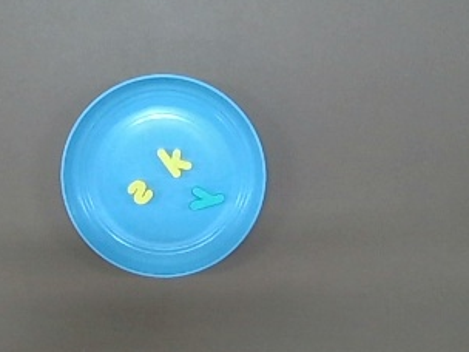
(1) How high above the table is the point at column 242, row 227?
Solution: Its height is 0.022 meters.
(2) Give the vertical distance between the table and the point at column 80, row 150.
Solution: It's 0.017 meters up.
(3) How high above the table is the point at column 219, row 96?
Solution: Its height is 0.027 meters.
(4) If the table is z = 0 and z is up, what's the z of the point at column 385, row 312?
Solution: It's 0.000 meters up.
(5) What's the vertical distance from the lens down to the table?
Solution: The camera is at 0.597 meters.
